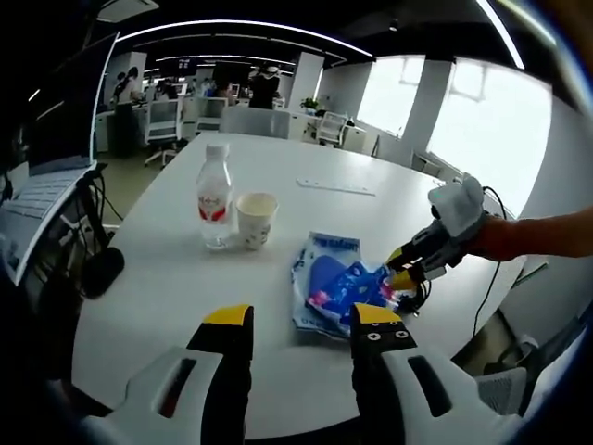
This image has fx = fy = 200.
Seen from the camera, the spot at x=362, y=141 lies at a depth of 339.0 cm.
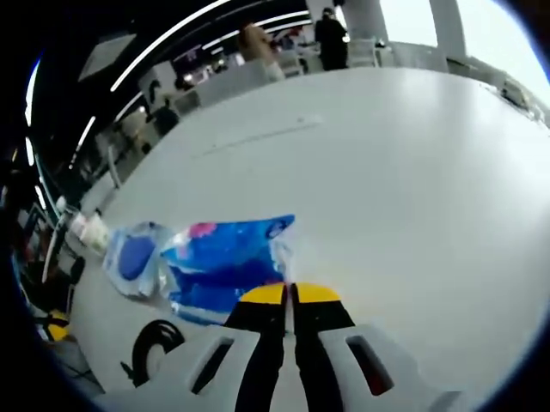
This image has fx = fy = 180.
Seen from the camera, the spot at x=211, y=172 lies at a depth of 29.7 cm.
